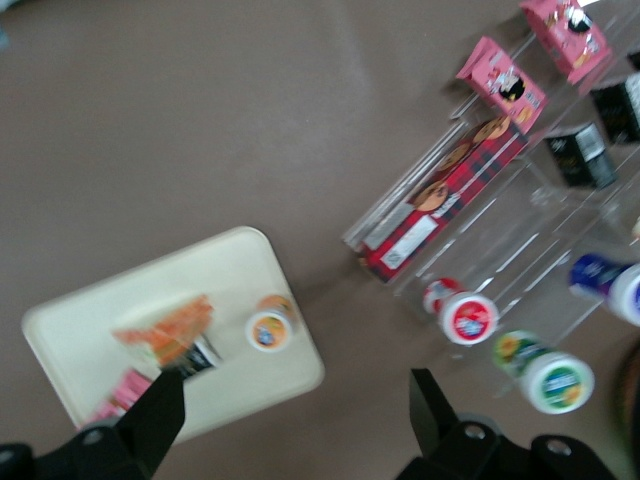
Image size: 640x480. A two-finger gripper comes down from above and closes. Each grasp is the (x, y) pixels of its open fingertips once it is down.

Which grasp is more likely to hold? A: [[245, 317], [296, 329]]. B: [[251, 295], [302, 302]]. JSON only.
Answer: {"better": "A", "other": "slips"}

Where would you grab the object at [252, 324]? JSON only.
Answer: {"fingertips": [[243, 316], [298, 329]]}

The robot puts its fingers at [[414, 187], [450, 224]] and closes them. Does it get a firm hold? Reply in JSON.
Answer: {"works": true}

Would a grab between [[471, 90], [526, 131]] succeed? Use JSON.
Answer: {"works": false, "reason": "slips"}

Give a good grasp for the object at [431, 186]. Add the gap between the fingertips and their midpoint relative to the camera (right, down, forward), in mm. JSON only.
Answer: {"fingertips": [[416, 183], [457, 219]], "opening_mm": 69, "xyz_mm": [140, -48, 476]}

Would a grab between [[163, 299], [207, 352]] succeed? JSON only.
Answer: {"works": false, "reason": "slips"}

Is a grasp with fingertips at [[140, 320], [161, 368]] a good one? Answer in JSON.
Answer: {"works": true}

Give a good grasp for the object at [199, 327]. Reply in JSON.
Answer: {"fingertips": [[142, 313], [182, 368]]}

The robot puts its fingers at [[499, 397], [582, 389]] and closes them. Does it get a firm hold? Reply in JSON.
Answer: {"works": true}

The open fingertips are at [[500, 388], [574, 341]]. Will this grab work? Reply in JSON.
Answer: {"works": true}

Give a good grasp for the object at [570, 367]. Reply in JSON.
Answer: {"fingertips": [[514, 400], [568, 342]]}

